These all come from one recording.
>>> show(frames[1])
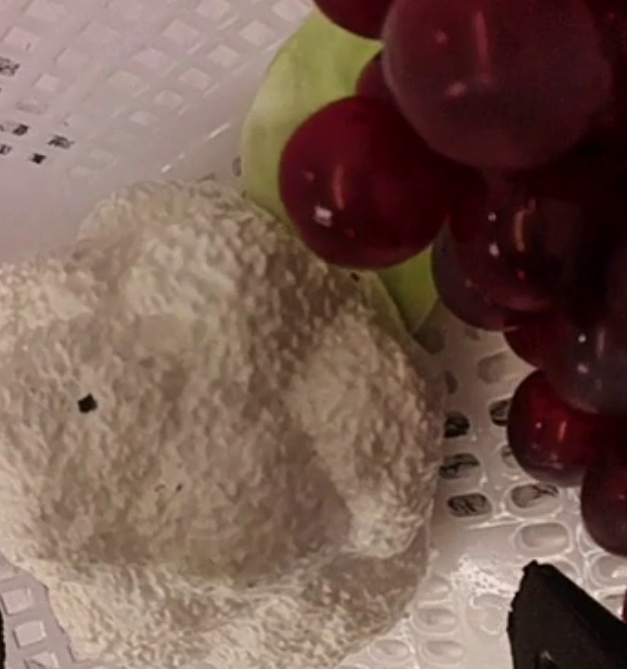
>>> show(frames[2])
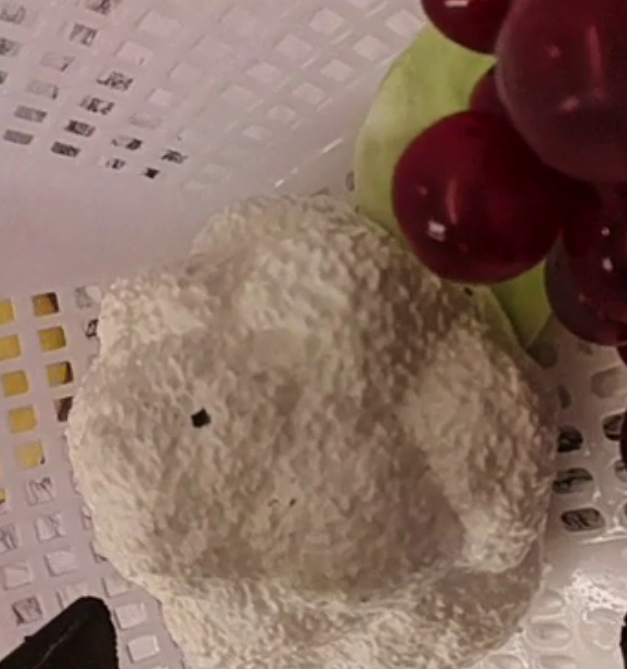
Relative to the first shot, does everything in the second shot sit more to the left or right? right
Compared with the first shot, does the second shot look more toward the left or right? left
